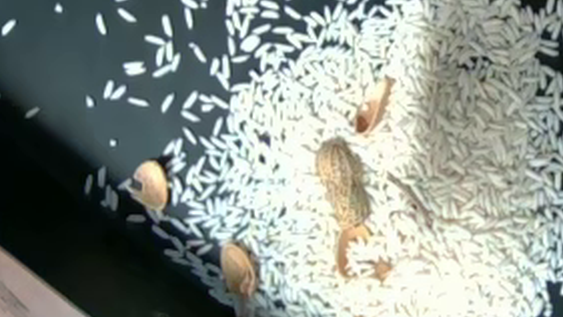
Input: Roughly how far is the spot at (513,27) from the spot at (545,119) in the actual scene in metres?
Output: 0.032 meters
Input: depth from camera for the spot at (451,107)
Give it in metres.
Output: 0.204 meters
Input: Less than 0.14 meters between the lens and the spot at (545,119)? (Y/N)
Output: N
Input: the depth at the spot at (505,29) in metres?
Output: 0.199 meters
Input: What's the z-distance of the spot at (513,27) from the camera in metres?
Output: 0.199 meters
Input: Estimate the camera's range to the spot at (281,73). Give it in metres.
Output: 0.215 meters
Input: Estimate depth: the spot at (185,39). Give it in metres.
Output: 0.220 meters
Input: From where this photo was taken, how far away is the spot at (529,29) in metres?
Output: 0.198 meters
